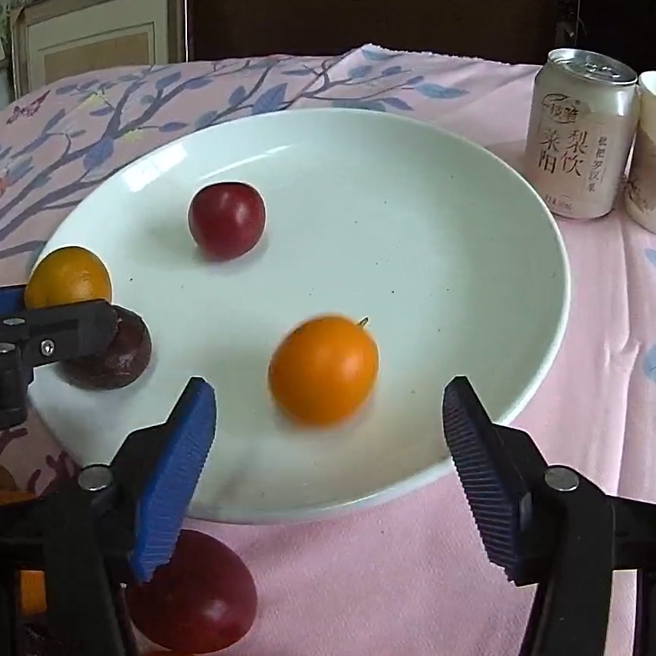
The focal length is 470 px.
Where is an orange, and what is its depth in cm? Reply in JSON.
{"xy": [321, 372], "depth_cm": 15.2}
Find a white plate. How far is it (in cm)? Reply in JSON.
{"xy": [398, 224], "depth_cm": 25.3}
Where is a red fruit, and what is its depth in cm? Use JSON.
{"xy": [198, 604], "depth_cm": 10.0}
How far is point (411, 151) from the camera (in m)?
0.28
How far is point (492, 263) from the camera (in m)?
0.21
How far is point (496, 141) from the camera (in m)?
0.32
